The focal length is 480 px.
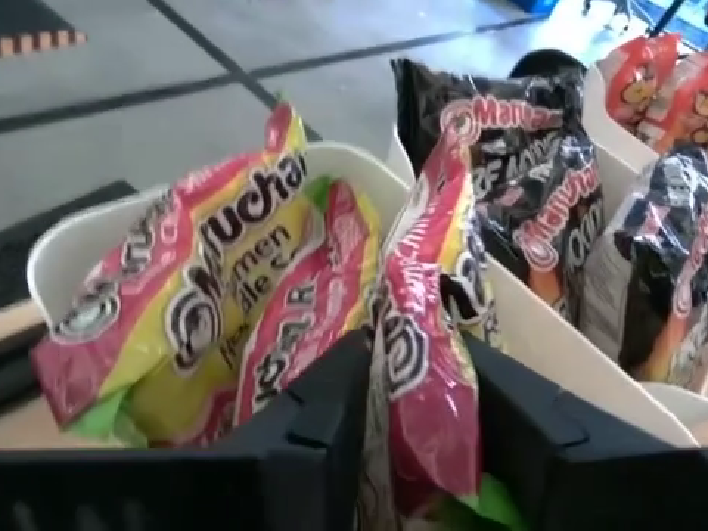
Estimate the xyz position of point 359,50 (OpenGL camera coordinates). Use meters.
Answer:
(0.020, 0.874, -1.950)

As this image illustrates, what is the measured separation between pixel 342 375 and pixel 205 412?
6.4 cm

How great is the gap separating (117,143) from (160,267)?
1405 mm

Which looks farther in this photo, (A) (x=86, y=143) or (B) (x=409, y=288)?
(A) (x=86, y=143)

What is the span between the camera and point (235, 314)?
0.134 m

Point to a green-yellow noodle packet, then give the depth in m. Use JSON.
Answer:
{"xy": [421, 347], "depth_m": 0.076}

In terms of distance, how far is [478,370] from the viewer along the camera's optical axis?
0.083 metres

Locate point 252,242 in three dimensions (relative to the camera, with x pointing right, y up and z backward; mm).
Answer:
(-29, 7, -138)

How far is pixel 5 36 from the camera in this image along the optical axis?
4.820 ft

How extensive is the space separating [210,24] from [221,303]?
1.948m

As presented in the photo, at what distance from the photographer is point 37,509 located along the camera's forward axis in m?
0.036

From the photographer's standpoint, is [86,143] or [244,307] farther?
[86,143]

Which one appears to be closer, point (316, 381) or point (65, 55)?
point (316, 381)

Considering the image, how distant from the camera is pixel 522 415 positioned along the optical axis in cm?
6.7

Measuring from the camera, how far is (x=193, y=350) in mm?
118

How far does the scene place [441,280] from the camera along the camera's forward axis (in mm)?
91

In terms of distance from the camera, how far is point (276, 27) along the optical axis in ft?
6.191

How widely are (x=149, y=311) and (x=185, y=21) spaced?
6.455 ft
